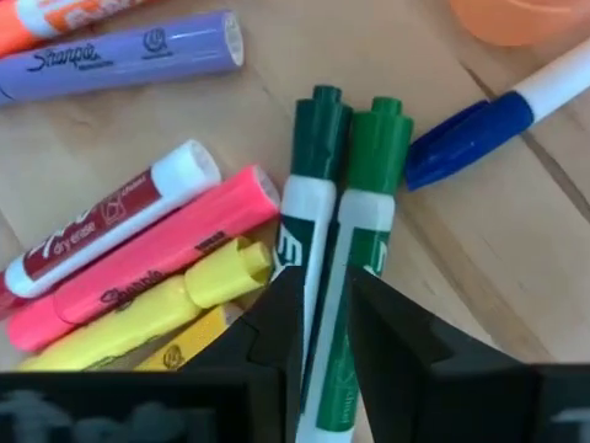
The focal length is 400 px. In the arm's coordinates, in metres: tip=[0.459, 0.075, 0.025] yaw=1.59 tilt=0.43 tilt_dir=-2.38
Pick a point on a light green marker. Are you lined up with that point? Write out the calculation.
Light green marker: pixel (375, 172)
Going straight down, the gripper lands at: (340, 282)
Offset right in the image ≈ 0.009 m
Offset up in the image ≈ 0.032 m
Image right, in the arm's axes = (cos(yaw), sin(yaw)) = (cos(1.59), sin(1.59)) = (-0.019, 1.000)
Image up, in the arm's axes = (-sin(yaw), cos(yaw)) = (-1.000, -0.019)
Move = offset right · image right + offset up · image up = 0.009 · (-0.019, 1.000) + 0.032 · (-1.000, -0.019) = (-0.032, 0.008) m
Goal = tip + move = (0.459, 0.075) + (-0.032, 0.008) = (0.427, 0.083) m
Length of the move = √((-0.032)² + 0.008²) = 0.033 m
Lined up (within 0.02 m)? 0.033 ≥ 0.02, so no
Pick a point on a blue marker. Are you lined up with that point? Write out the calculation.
Blue marker: pixel (479, 123)
Going straight down, the gripper lands at: (340, 282)
Offset right in the image ≈ 0.038 m
Offset up in the image ≈ 0.046 m
Image right, in the arm's axes = (cos(yaw), sin(yaw)) = (cos(1.59), sin(1.59)) = (-0.019, 1.000)
Image up, in the arm's axes = (-sin(yaw), cos(yaw)) = (-1.000, -0.019)
Move = offset right · image right + offset up · image up = 0.038 · (-0.019, 1.000) + 0.046 · (-1.000, -0.019) = (-0.047, 0.037) m
Goal = tip + move = (0.459, 0.075) + (-0.047, 0.037) = (0.412, 0.112) m
Length of the move = √((-0.047)² + 0.037²) = 0.060 m
Lined up (within 0.02 m)? 0.060 ≥ 0.02, so no
